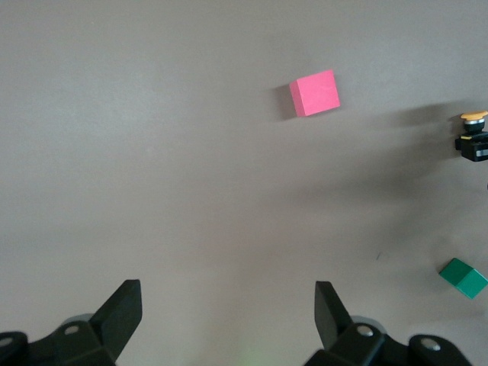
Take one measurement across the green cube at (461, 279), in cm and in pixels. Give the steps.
Real size ≈ 5.0 cm
Opposite edges: (456, 287), (472, 267)
Apparent size = √((472 − 456)² + (287 − 267)²) = 26 px
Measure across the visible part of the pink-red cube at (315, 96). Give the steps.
Real size ≈ 6.0 cm
Opposite edges: (309, 75), (320, 112)
Apparent size = √((320 − 309)² + (112 − 75)²) = 39 px
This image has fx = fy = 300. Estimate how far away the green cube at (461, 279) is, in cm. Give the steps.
Distance from the camera = focal length × real size ÷ apparent size = 300 × 5.0 ÷ 26 = 57.7 cm
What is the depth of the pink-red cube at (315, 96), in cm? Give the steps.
Distance from the camera = focal length × real size ÷ apparent size = 300 × 6.0 ÷ 39 = 46.2 cm
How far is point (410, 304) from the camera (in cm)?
63.5
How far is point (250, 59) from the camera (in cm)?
50.9
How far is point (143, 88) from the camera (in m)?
0.510
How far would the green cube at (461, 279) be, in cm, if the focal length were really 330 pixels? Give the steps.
Distance from the camera = focal length × real size ÷ apparent size = 330 × 5.0 ÷ 26 = 63.5 cm
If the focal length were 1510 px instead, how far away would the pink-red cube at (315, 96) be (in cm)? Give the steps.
Distance from the camera = focal length × real size ÷ apparent size = 1510 × 6.0 ÷ 39 = 232.3 cm
